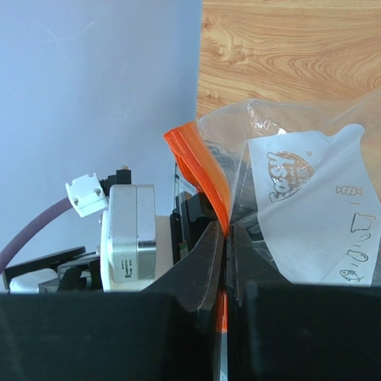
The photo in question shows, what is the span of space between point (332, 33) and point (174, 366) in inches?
16.90

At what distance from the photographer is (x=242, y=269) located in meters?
0.090

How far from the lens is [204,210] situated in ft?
0.707

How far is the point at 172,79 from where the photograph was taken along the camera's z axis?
670mm

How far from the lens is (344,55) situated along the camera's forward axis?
372 mm

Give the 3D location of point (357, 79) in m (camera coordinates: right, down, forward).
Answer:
(0.188, -0.125, 0.364)

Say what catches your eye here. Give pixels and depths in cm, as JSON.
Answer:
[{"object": "orange-red zip strip", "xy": [200, 170], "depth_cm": 14.1}]

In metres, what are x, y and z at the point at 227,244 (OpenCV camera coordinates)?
(0.013, 0.018, 0.115)

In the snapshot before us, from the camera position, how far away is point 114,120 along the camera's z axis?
0.656 metres

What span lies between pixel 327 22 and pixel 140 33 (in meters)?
0.341

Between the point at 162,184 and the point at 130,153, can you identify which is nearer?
the point at 130,153

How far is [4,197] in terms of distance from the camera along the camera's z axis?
24.27 inches

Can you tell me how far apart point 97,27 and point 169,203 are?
393 millimetres

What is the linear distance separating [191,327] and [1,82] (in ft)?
1.983

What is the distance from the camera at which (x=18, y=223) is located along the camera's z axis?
648 mm

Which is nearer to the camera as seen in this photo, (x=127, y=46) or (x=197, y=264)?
(x=197, y=264)

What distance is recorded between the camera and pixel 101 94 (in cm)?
62.2

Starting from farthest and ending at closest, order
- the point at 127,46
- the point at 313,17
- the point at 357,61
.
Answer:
the point at 127,46 → the point at 313,17 → the point at 357,61
